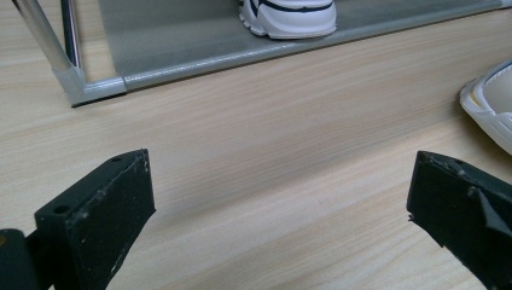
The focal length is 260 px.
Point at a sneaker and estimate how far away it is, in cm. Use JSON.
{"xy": [285, 19], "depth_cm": 20.7}
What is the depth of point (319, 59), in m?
0.227
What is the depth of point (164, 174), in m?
0.153
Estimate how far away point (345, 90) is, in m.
0.209
